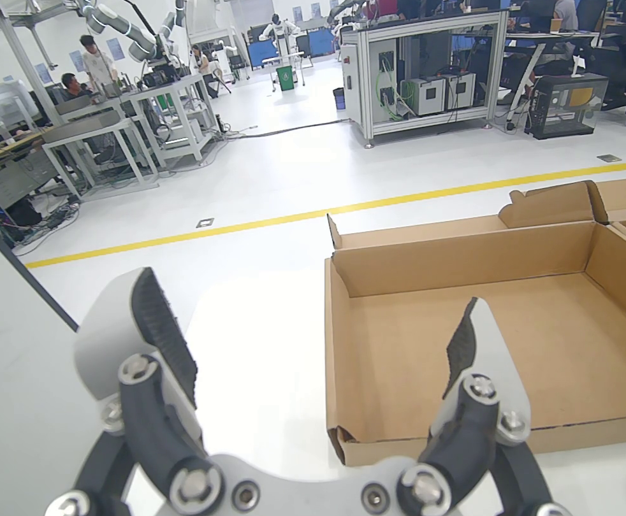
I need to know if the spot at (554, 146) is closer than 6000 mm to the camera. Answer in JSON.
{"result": true}
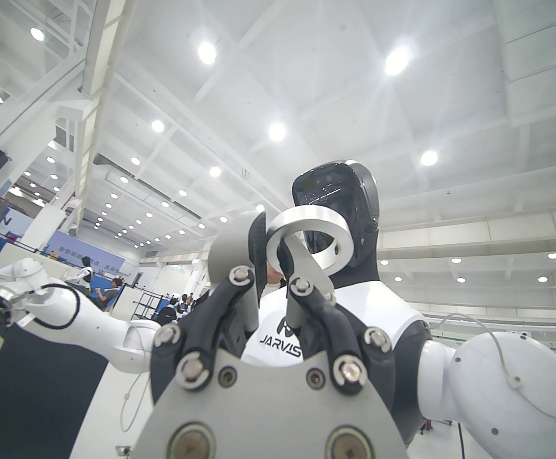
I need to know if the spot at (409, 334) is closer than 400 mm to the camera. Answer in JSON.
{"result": true}
